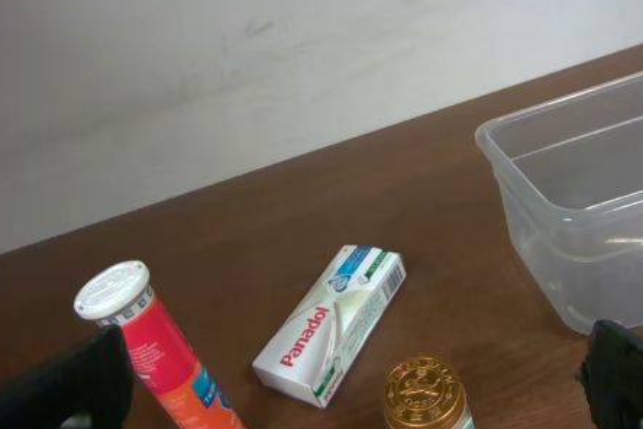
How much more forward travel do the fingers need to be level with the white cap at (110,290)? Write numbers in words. Ninety millimetres.
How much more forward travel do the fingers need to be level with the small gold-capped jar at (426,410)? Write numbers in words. Seventy millimetres.
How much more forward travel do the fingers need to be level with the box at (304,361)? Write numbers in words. One hundred thirty-nine millimetres.
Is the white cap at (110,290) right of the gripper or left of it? Left.
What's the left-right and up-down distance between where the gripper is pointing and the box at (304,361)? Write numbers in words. Thirty-five millimetres to the left, then one hundred fifty-three millimetres down.
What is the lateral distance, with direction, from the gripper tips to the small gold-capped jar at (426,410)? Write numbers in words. Twenty-nine millimetres to the right.
